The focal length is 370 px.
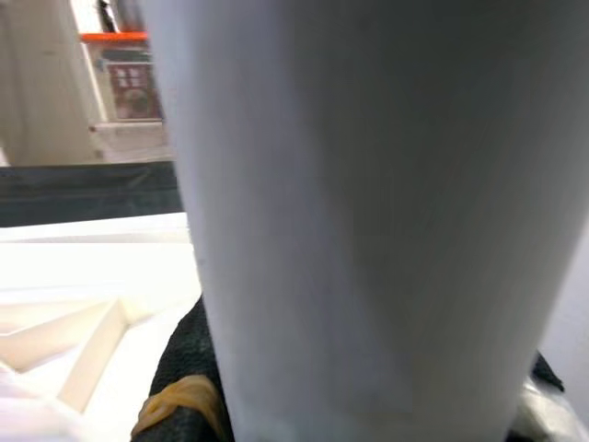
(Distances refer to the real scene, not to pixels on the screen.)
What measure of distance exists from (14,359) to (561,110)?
0.363 metres

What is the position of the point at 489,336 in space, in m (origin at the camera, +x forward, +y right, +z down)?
(0.055, 0.029, 0.018)

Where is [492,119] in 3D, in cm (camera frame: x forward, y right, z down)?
(4.2, 2.3, -1.1)

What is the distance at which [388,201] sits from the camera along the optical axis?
0.046 meters

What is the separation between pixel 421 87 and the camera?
0.134 ft

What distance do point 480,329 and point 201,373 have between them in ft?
0.152

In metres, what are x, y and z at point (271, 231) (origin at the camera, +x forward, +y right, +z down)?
(0.051, -0.003, 0.002)

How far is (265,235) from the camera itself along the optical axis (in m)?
0.051

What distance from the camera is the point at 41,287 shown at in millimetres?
330

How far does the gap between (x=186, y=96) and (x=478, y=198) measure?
3.9 centimetres

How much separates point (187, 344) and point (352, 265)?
3.7 centimetres

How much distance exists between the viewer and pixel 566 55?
0.040 meters

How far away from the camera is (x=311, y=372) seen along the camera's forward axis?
5.8 cm

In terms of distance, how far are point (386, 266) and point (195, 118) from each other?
0.032 meters

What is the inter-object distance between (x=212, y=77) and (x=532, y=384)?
7.4 centimetres

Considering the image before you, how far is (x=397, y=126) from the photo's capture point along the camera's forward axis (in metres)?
0.042

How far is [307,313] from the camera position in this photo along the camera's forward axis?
2.13 inches

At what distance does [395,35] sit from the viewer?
3.9 cm
